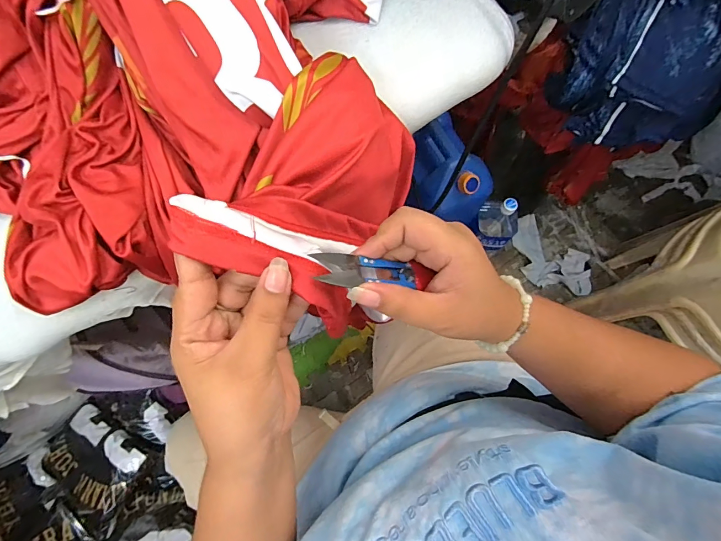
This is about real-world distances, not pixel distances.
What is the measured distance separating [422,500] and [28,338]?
38.3cm

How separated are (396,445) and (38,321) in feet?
1.144

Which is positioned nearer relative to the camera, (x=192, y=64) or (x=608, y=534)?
(x=608, y=534)

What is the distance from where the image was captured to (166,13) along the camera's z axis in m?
0.270

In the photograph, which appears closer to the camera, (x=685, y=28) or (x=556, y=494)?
(x=556, y=494)

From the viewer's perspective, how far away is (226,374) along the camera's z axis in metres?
0.205

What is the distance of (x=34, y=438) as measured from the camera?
857 mm

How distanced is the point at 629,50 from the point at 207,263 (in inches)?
26.73

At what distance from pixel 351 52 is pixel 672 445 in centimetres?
40.6

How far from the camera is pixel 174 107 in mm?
297

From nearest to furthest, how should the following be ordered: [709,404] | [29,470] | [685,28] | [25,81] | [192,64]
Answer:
[709,404] < [192,64] < [25,81] < [685,28] < [29,470]

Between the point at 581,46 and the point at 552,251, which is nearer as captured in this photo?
the point at 581,46

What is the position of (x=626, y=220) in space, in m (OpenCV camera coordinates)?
(0.782, -0.147, 1.102)

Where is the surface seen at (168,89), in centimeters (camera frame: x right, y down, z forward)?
(-15.0, -14.1, 29.1)

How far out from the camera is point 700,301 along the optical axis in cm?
59.0

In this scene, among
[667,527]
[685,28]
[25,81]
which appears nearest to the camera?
[667,527]

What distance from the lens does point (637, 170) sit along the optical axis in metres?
1.159

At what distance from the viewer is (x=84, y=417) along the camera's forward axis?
90.2 cm

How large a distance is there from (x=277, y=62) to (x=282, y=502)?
326 mm

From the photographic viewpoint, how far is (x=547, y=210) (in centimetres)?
113.4

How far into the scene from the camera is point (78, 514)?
85.4 centimetres

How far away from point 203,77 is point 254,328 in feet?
0.677

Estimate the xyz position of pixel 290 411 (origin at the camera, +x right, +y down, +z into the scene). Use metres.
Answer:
(-0.045, 0.091, 0.242)
